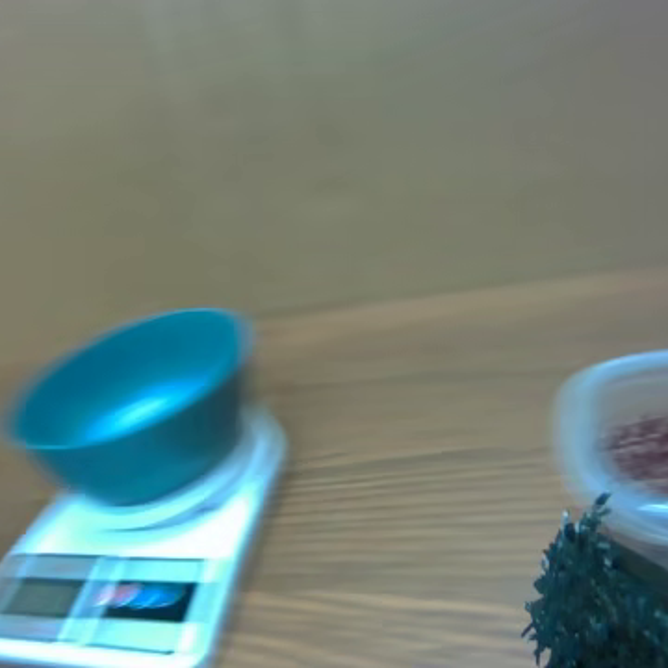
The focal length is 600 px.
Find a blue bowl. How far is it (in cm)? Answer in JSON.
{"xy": [145, 373], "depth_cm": 48.0}
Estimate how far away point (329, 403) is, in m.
0.488
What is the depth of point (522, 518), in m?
0.325
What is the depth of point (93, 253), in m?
0.736
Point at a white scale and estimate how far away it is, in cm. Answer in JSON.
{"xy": [108, 592], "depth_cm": 34.3}
